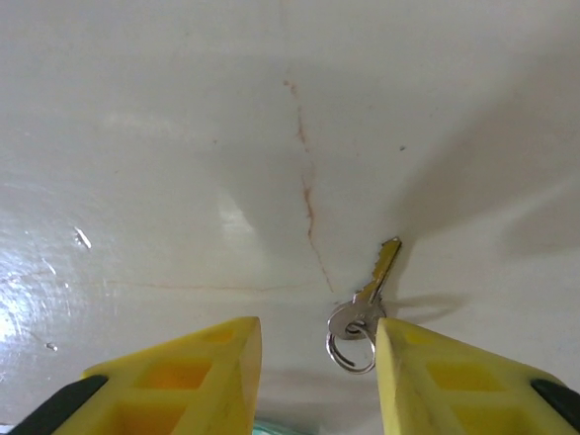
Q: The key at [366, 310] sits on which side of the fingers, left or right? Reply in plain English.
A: Going by the photo, right.
